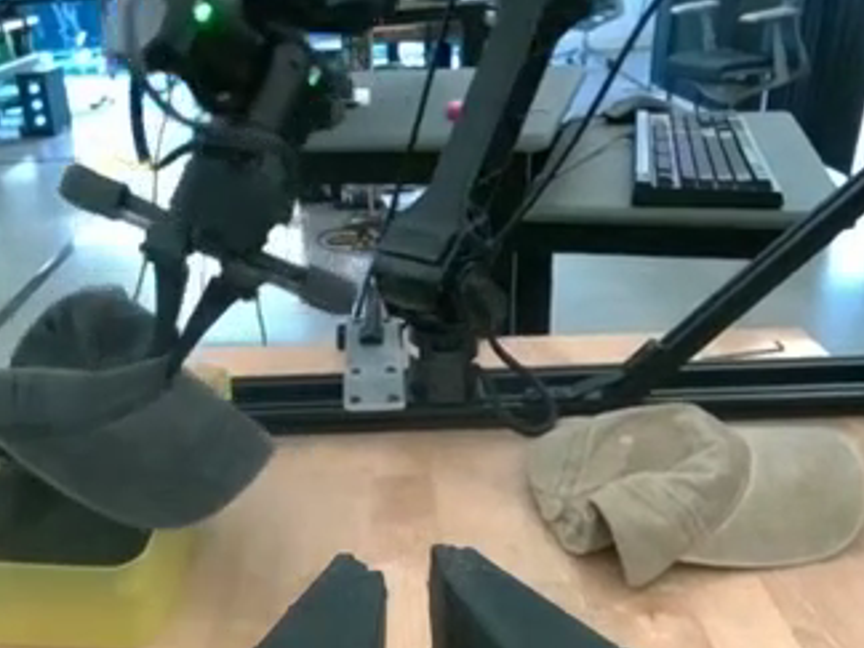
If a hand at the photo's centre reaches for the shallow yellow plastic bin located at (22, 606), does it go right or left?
left
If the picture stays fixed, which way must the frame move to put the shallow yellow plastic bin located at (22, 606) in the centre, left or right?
left
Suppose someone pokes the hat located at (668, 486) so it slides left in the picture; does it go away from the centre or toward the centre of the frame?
toward the centre
